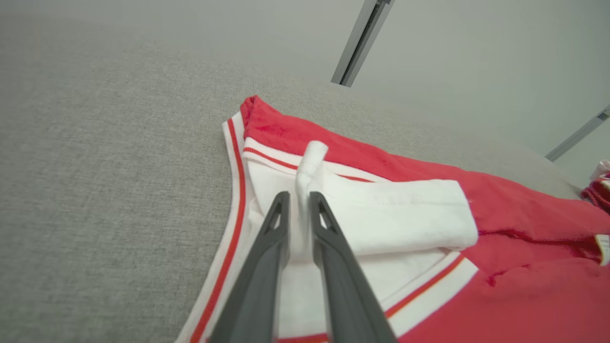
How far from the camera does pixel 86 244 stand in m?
0.102

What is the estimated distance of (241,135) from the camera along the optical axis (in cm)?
16.2

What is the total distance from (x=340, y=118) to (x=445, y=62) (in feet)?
2.058

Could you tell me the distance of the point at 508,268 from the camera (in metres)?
0.166

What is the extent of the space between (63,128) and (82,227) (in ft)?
0.255

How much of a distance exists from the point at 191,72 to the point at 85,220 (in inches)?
7.02

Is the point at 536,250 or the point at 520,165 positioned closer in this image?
the point at 536,250

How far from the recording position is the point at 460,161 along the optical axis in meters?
0.284

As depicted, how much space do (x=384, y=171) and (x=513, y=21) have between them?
0.789 metres

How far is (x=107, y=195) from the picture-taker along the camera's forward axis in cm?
11.9

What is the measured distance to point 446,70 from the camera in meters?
0.692

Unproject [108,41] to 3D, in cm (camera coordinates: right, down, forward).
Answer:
(-20.8, -14.7, 23.2)

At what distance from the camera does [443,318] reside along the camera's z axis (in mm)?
123

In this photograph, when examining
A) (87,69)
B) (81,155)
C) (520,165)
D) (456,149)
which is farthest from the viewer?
(520,165)

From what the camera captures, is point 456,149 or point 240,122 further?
point 456,149

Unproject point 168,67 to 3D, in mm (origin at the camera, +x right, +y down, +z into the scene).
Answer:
(-136, -112, 223)

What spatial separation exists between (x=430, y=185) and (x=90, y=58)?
0.299 metres

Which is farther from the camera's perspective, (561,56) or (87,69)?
(561,56)

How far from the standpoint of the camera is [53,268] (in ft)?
0.302

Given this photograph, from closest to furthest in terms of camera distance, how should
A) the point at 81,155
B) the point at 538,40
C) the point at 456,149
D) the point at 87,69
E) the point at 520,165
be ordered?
1. the point at 81,155
2. the point at 87,69
3. the point at 456,149
4. the point at 520,165
5. the point at 538,40

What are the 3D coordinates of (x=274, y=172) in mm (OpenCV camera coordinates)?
(-19, -6, 139)

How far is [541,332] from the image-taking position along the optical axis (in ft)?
0.443

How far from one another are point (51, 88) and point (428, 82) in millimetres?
829
